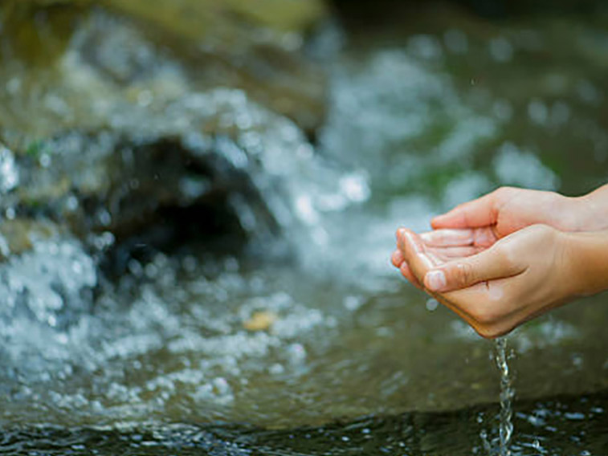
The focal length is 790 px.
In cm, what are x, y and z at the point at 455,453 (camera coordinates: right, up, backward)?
(42, -63, -221)

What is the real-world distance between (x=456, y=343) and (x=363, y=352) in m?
0.34

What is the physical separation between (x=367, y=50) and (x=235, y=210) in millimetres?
2986

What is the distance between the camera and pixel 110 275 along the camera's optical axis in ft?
11.2

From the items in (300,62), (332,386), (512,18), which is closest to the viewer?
(332,386)

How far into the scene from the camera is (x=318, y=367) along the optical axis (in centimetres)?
276

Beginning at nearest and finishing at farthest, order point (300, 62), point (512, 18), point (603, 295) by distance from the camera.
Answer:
point (603, 295) → point (300, 62) → point (512, 18)

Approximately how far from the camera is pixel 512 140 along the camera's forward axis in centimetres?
482

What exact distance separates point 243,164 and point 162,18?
148cm

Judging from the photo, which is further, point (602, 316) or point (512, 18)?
point (512, 18)

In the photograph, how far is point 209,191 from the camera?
3814mm

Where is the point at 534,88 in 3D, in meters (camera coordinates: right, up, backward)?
(1.66, 1.00, -5.74)

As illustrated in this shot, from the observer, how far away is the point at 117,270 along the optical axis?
3.48 metres

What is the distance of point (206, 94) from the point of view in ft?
13.8

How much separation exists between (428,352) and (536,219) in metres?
0.72

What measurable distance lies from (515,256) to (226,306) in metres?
1.54

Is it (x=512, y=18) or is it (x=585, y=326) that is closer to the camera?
(x=585, y=326)

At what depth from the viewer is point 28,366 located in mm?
2709

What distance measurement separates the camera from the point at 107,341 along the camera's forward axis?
292 cm

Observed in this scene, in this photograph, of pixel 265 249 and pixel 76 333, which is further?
pixel 265 249

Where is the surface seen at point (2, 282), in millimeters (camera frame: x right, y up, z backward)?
(-1156, -211, -3015)

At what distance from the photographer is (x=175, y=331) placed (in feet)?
9.91

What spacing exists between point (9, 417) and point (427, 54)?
4.91 m
